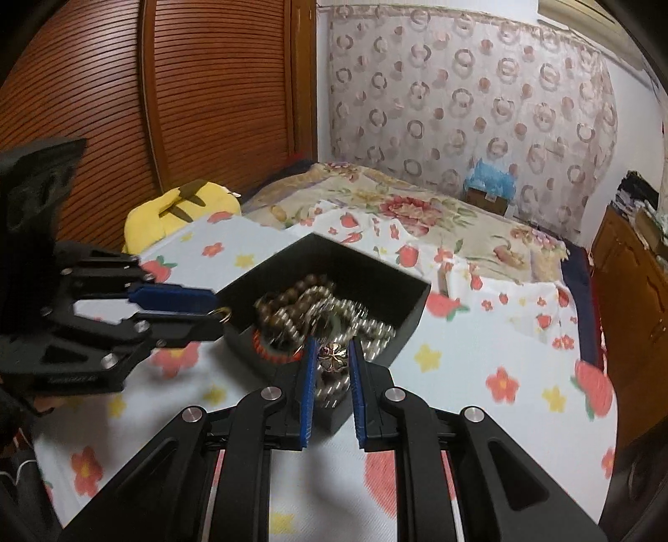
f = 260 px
Prompt: How far off is pixel [356, 94] from whoever took this picture? I need it in centimeters. Number only.
Response: 166.6

Prompt: For this image, is the camera closer to pixel [360, 362] or not, when compared with pixel [394, 426]?
Response: no

Prompt: Pick the farther one: pixel [383, 69] or pixel [362, 329].
Response: pixel [383, 69]

Prompt: how about pixel [188, 114], is it farther than 150 cm from the camera
Response: no

Prompt: Give me the depth of pixel [423, 403]. I need it in centimeters. Number only.
Response: 7.2

